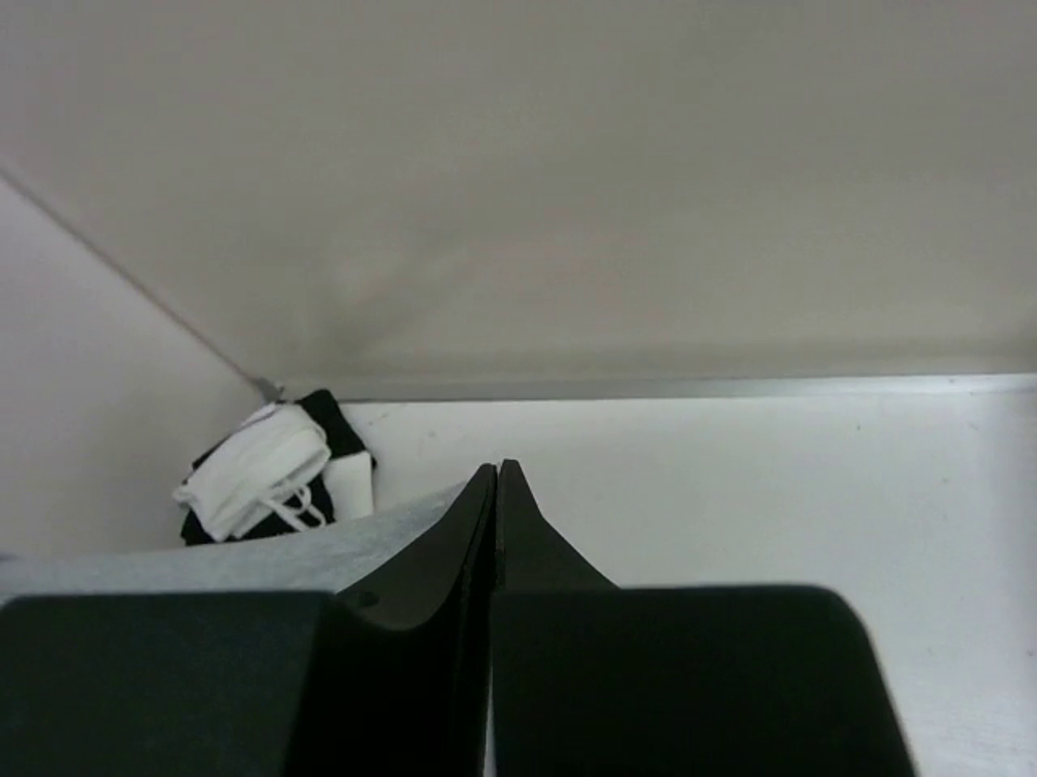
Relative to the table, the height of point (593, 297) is 13.4 cm.
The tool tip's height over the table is 44.8 cm.
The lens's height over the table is 56.9 cm.
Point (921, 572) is 0.0 cm above the table.
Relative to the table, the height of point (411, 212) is 26.8 cm.
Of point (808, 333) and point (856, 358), point (856, 358) is lower.
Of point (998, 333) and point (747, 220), point (747, 220) is higher.
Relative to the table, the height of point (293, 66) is 41.6 cm.
